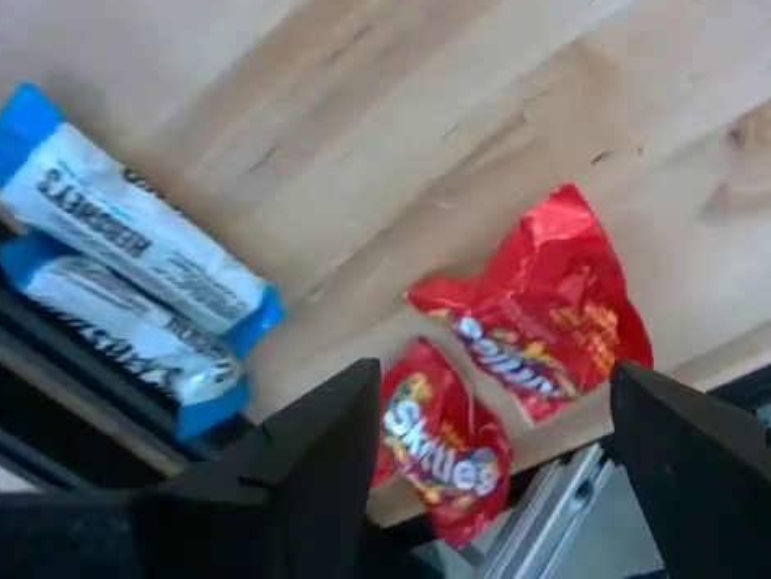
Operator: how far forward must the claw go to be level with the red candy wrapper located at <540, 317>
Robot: 4.9 cm
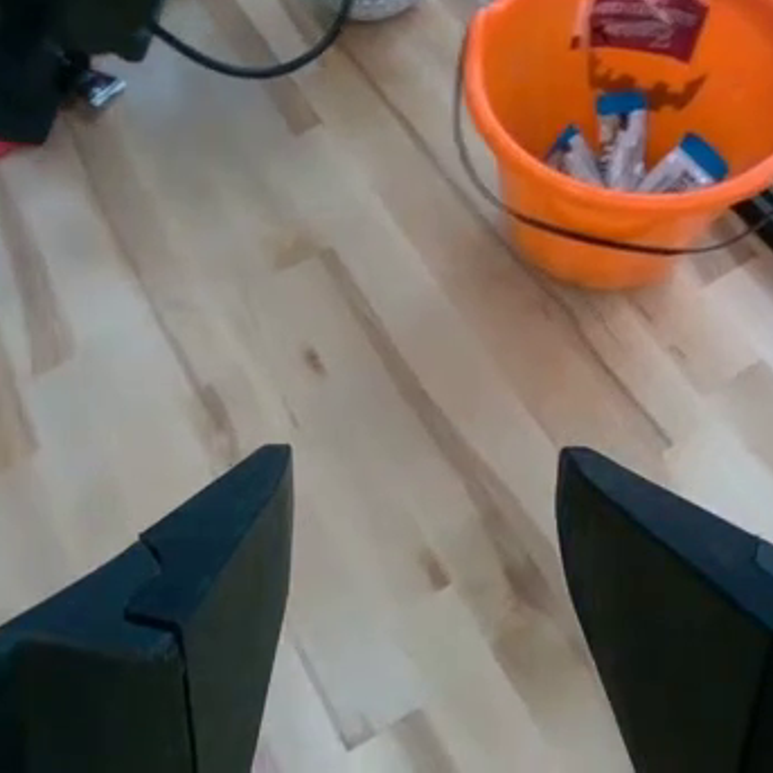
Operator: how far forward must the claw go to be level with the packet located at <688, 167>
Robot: 33.5 cm
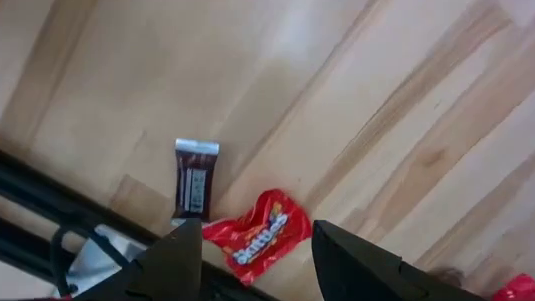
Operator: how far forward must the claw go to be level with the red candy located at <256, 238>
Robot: 12.6 cm
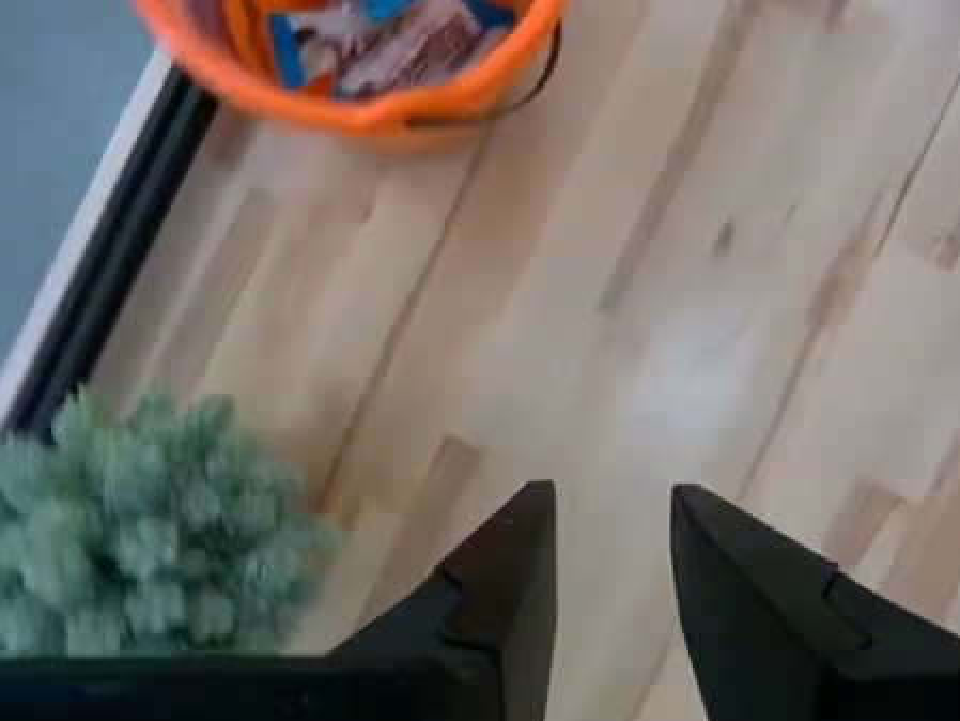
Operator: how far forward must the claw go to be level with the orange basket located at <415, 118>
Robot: 16.3 cm
